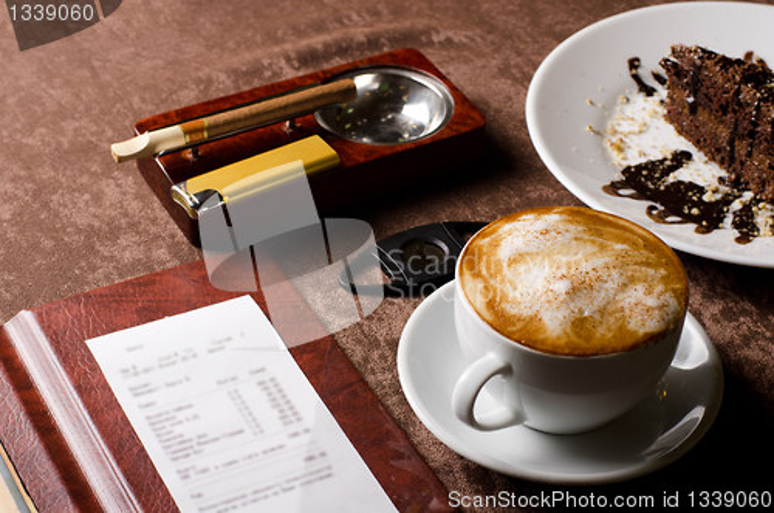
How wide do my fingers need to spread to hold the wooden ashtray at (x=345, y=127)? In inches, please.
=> 3.3 in.
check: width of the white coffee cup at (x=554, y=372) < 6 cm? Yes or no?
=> No.
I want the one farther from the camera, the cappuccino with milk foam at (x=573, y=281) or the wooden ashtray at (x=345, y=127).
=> The wooden ashtray.
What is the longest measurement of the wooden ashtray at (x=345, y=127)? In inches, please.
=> 8.2 in.
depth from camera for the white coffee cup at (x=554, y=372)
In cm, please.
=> 42.5 cm.
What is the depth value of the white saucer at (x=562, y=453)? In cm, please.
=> 45.3 cm.
